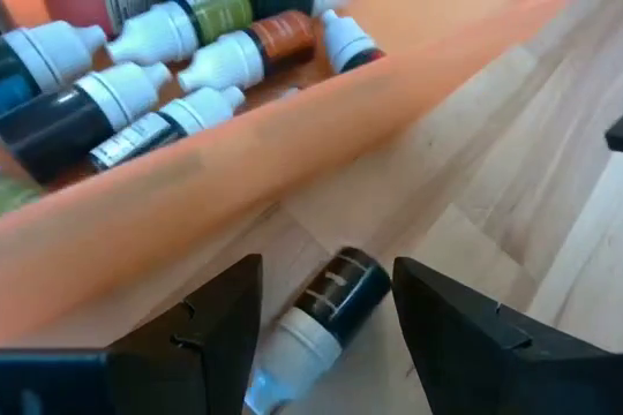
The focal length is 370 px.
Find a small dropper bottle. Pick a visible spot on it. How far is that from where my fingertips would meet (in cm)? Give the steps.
Where the fingertips would meet: at (335, 276), depth ≈ 11.0 cm
Small dropper bottle: at (199, 111), depth ≈ 10.3 cm
Forward = object depth - fingertip depth = 10.3 - 11.0 = -0.7 cm
Right of the fingertips ≈ -3.8 cm
Down from the fingertips ≈ -4.7 cm
Total distance = sqrt(forward^2 + right^2 + down^2) = sqrt((-0.7)^2 + (-3.8)^2 + (-4.7)^2) = 6.1 cm
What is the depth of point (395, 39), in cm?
15.9
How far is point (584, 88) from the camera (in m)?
0.188
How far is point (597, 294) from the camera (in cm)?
14.3
